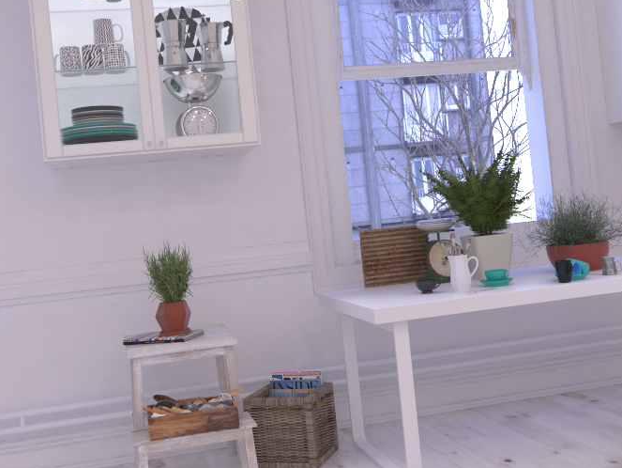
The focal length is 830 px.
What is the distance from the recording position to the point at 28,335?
3419 mm

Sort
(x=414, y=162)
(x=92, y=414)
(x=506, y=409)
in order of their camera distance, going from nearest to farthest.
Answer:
(x=92, y=414) → (x=506, y=409) → (x=414, y=162)

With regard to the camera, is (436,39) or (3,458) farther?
(436,39)

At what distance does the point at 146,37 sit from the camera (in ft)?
10.3

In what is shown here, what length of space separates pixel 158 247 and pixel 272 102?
31.8 inches

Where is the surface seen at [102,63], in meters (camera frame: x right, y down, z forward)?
(-0.79, -0.64, 3.10)

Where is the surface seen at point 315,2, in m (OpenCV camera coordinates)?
(0.02, -1.05, 3.74)

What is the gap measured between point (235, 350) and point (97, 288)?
645mm

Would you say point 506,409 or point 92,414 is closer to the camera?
point 92,414

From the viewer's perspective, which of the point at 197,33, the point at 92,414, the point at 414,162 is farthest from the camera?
the point at 414,162

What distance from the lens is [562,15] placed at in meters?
4.00

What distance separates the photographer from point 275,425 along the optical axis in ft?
10.4

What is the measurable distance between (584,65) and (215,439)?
2521 mm

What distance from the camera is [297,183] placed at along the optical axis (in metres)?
3.69

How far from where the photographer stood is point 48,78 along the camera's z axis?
305 centimetres

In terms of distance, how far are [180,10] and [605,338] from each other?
2515 millimetres

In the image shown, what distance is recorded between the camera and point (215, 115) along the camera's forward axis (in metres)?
3.20

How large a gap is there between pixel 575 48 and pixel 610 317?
1.31m

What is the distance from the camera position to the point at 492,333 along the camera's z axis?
3.91 metres

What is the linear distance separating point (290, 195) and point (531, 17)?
151cm

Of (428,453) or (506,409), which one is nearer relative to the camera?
(428,453)

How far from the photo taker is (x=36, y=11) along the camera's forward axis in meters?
3.04

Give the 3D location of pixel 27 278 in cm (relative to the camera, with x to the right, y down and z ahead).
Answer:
(-116, 18, 341)
